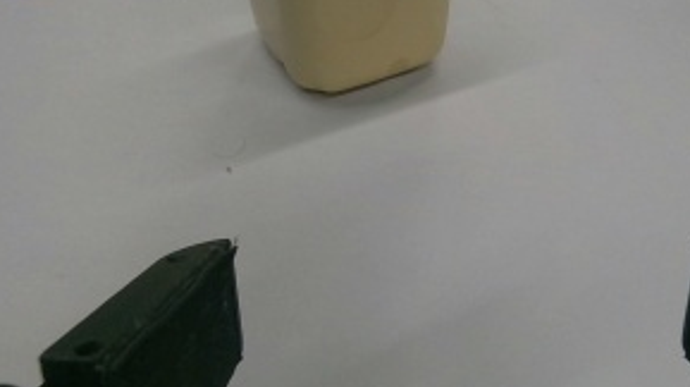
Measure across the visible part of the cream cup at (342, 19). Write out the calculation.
Actual size: about 9.4 cm
Opposite edges: (254, 19), (447, 19)
Size in the image = 447 - 254 = 193 px
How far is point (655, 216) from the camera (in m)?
0.213
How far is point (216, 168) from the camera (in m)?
0.222
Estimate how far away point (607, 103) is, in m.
0.257
